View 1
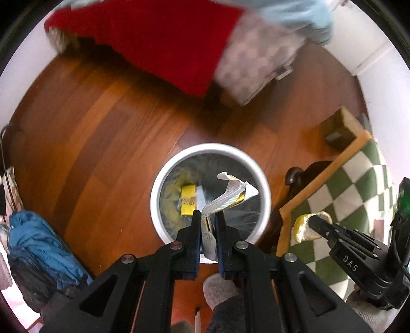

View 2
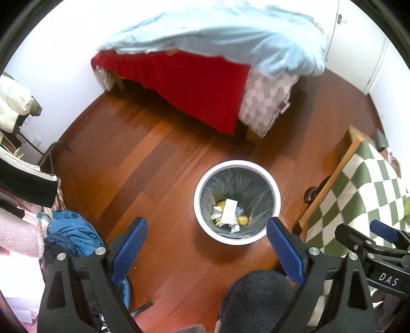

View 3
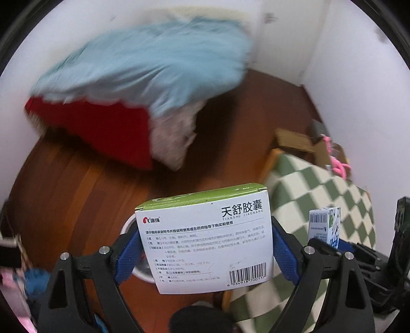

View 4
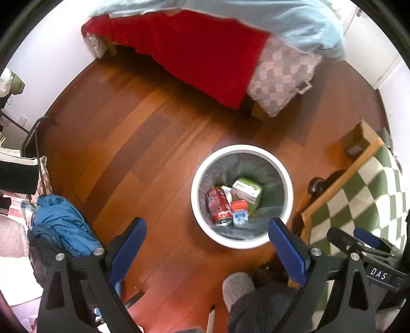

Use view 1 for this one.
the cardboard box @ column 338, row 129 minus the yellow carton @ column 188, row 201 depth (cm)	10.4
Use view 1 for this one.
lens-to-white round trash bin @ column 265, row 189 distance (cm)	31.5
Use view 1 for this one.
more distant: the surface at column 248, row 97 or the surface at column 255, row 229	surface at column 248, row 97
